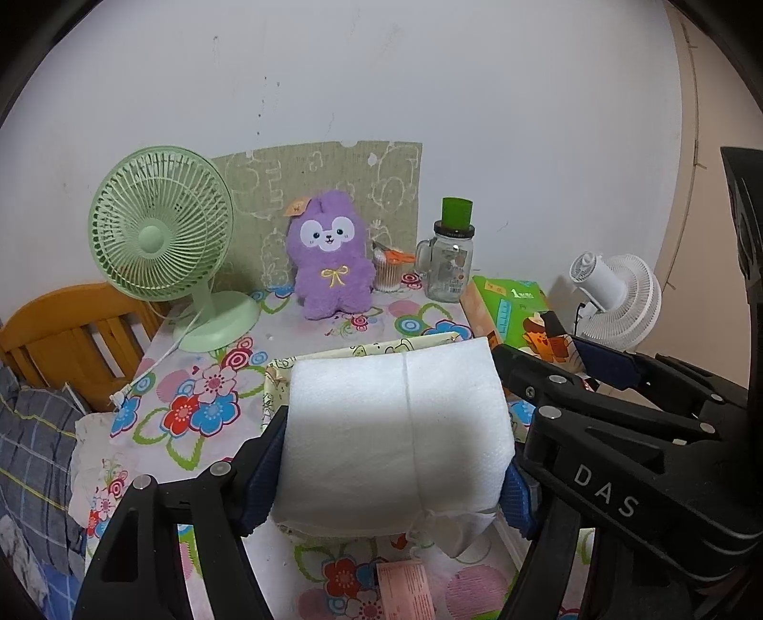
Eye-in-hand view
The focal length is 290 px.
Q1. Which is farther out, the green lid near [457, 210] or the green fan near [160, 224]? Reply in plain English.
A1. Looks like the green lid.

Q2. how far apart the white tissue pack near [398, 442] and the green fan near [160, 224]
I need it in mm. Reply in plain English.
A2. 349 millimetres or so.

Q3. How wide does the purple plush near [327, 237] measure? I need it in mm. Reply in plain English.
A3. 122 millimetres wide.

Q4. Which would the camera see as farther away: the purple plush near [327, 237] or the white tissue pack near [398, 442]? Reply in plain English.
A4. It would be the purple plush.

